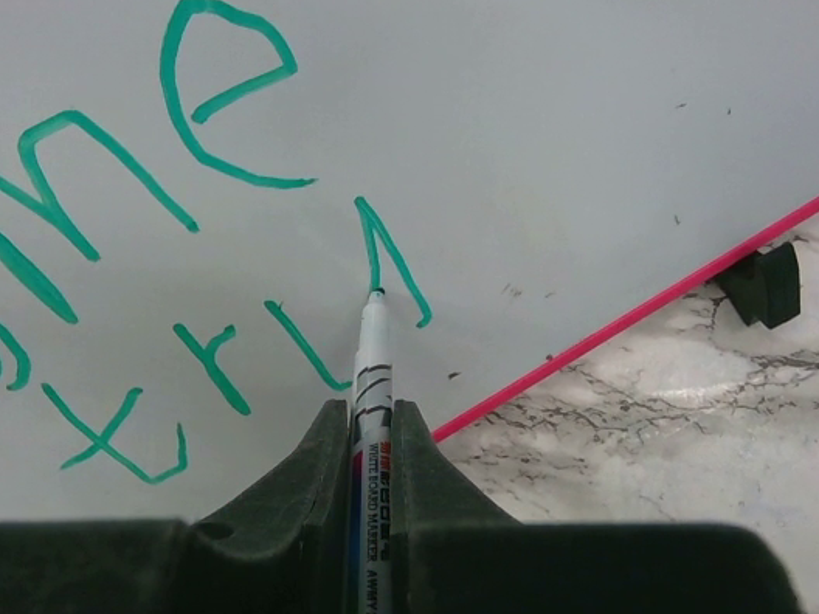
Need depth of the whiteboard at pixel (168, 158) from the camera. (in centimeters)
It's roughly 14.9 centimeters from the lens.
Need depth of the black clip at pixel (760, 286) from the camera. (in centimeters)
It's roughly 21.0 centimeters from the lens.
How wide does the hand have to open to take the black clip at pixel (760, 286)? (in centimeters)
Around 2.6 centimeters across.
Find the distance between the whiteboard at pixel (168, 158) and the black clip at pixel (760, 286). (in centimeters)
19.4 centimeters or so.
